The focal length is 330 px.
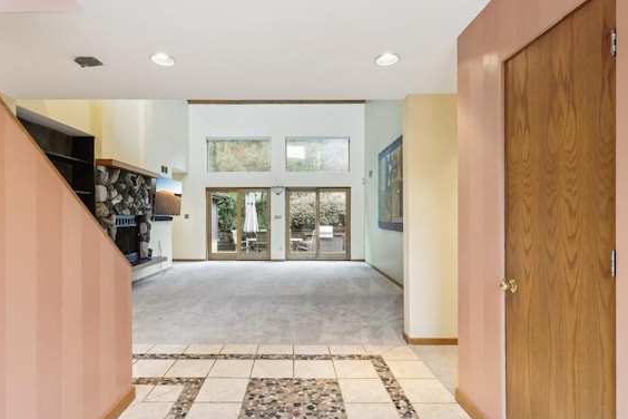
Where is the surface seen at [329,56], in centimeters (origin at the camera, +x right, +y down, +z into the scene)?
(10, -110, 243)

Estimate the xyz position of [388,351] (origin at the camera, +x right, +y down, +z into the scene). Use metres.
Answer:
(0.68, 1.32, 3.05)

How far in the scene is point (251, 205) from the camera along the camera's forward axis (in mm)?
9344

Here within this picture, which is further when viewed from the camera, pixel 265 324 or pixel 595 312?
pixel 265 324

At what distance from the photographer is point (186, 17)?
1.94m

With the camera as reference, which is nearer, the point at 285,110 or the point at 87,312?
the point at 87,312

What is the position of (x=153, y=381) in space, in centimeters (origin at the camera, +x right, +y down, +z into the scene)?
(-124, 132, 243)

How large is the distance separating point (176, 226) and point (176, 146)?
2.31 meters

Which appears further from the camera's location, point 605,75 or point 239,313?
point 239,313

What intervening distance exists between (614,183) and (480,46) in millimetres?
1217

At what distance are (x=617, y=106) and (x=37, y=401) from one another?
8.32ft

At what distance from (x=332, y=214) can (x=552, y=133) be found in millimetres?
7946

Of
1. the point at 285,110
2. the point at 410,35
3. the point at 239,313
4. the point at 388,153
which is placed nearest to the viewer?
the point at 410,35

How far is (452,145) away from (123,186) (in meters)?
5.20

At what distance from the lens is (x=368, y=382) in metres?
2.47

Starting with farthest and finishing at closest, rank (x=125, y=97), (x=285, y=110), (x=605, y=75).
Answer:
(x=285, y=110), (x=125, y=97), (x=605, y=75)

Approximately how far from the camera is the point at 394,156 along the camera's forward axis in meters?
5.83

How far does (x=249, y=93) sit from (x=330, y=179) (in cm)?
625

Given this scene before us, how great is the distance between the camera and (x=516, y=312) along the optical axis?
5.62 ft

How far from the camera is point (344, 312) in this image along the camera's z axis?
425 cm

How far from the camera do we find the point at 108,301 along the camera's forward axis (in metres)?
1.92

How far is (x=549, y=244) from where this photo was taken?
59.1 inches

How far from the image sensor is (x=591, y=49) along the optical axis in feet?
4.30
